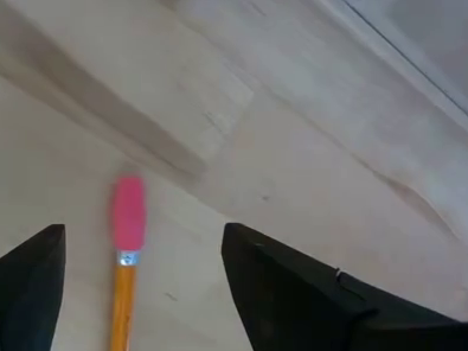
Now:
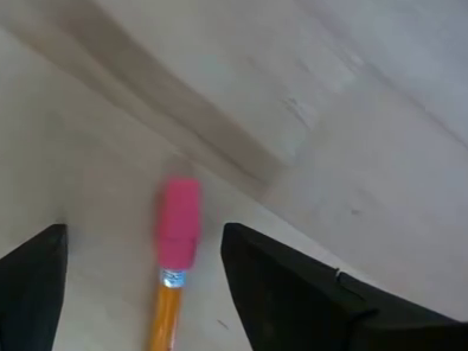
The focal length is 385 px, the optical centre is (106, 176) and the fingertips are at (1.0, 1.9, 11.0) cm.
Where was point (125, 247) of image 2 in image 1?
[85, 234]
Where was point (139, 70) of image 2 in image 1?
[91, 94]
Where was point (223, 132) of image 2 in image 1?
[159, 140]
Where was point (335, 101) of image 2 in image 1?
[243, 113]
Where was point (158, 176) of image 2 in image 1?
[108, 175]
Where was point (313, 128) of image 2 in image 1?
[228, 135]
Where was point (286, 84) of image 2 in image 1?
[204, 102]
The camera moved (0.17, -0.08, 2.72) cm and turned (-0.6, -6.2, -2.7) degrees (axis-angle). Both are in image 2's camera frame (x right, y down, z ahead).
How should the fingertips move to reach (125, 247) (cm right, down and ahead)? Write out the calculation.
Same point in image 1: (85, 234)
Lens distortion: small
With the camera's turn undone = (85, 234) rotated by (0.6, 6.2, 2.7) degrees = (124, 230)
Shift in y = 230 - 247 = -17 px
Pixels from centre = 230 - 176 = 54 px
Depth = (focal length * move down - pixels from centre * move ahead) / shift = (385 * (-0.08) - 54 * 2.72) / (-17) = (-30.8 - 146.88) / (-17) = -177.68 / (-17) = 10.5 cm
Right of the camera = (x - centre x) * depth / focal length = (125 - 106) * 10.5 / 385 = 0.5 cm
Down from the camera = (y - centre y) * depth / focal length = (247 - 176) * 10.5 / 385 = 1.9 cm
From the fingertips = (right, down, depth) - fingertips = (0.5, 1.9, 10.5) - (1.0, 1.9, 11.0) = (-0.5, 0.0, -0.5) cm
Would closing now pinch that exact spot? yes
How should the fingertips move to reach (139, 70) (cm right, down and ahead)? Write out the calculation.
Same point in image 1: (91, 94)
Lens distortion: small
With the camera's turn undone = (91, 94) rotated by (0.6, 6.2, 2.7) degrees = (137, 90)
Shift in y = 90 - 70 = 20 px
Pixels from centre = 90 - 176 = -86 px
Depth = (focal length * move down - pixels from centre * move ahead) / shift = (385 * (-0.08) - (-86) * 2.72) / 20 = (-30.8 - (-233.92)) / 20 = 203.12 / 20 = 10.2 cm
Right of the camera = (x - centre x) * depth / focal length = (139 - 106) * 10.2 / 385 = 0.9 cm
Down from the camera = (y - centre y) * depth / focal length = (70 - 176) * 10.2 / 385 = -2.8 cm
From the fingertips = (right, down, depth) - fingertips = (0.9, -2.8, 10.2) - (1.0, 1.9, 11.0) = (-0.1, -4.7, -0.8) cm
Would closing now pinch that exact spot? no
